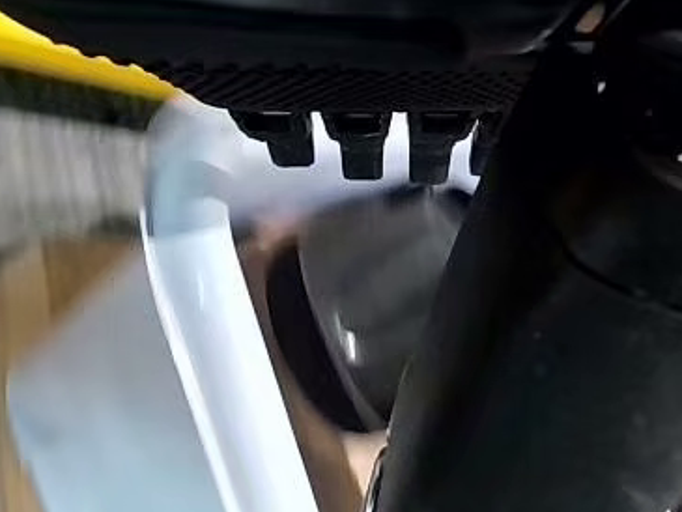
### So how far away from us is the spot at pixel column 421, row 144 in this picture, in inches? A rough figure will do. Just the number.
6

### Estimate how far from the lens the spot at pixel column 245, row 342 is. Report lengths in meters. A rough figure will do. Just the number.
0.27

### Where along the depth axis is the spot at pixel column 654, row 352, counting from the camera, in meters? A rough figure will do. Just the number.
0.06

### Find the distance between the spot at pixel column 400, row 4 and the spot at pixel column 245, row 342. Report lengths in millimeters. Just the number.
223

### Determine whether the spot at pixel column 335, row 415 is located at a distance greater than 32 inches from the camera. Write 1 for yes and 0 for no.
0

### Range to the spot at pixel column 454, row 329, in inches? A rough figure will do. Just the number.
3

